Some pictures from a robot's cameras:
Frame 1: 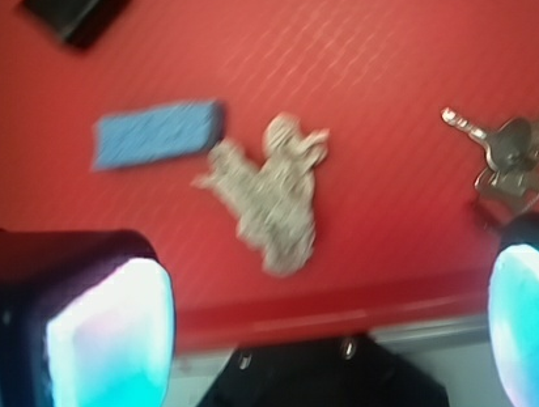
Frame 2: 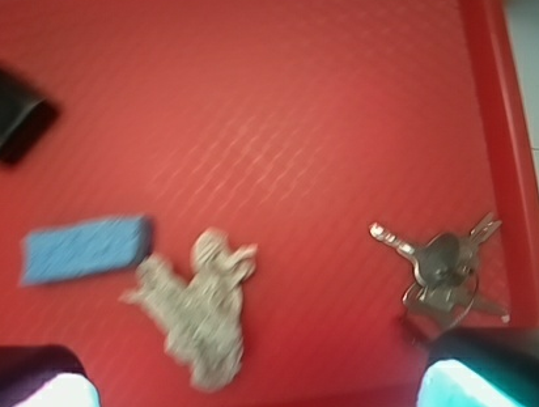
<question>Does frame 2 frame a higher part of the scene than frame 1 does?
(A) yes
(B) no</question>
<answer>A</answer>
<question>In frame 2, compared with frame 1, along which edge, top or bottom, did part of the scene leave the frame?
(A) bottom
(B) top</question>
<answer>A</answer>
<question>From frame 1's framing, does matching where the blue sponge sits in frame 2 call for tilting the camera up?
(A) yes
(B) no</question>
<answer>A</answer>
